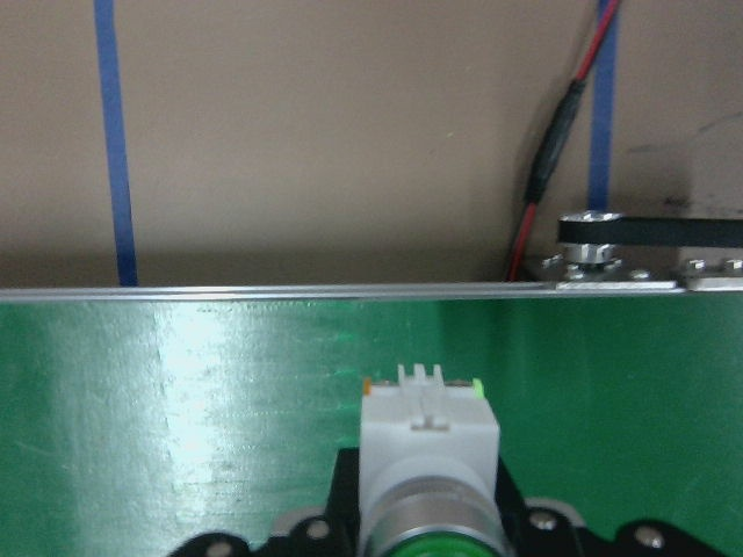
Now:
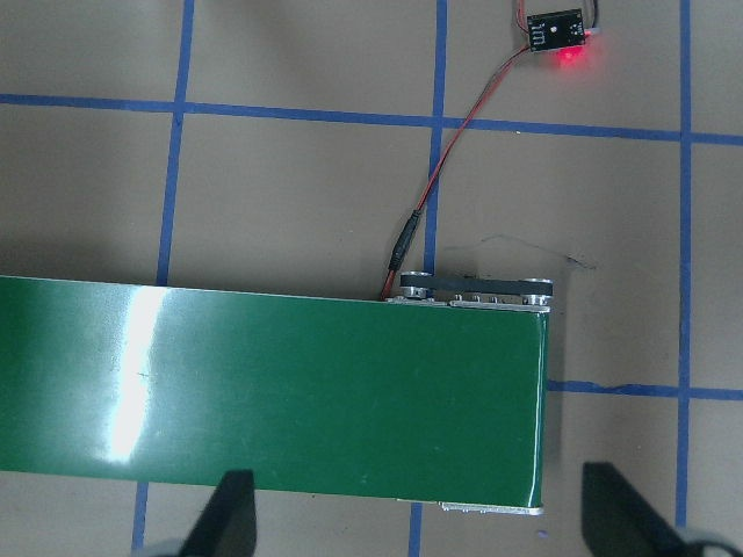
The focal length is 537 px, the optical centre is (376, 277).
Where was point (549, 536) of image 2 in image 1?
out of view
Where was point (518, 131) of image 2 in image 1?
out of view
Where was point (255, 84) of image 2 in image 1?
out of view
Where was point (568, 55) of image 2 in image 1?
out of view
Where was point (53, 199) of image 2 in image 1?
out of view
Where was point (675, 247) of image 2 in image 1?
out of view
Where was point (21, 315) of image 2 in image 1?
out of view
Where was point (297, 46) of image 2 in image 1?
out of view
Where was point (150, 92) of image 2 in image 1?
out of view
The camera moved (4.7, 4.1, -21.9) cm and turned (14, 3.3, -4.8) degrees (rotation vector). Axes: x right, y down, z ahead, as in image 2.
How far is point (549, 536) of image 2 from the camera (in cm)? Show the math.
Same point in image 1: out of view, so can't triangulate
Estimated depth ≈ 47.3 cm
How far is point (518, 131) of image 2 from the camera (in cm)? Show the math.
Same point in image 1: out of view, so can't triangulate
Estimated depth ≈ 50.3 cm
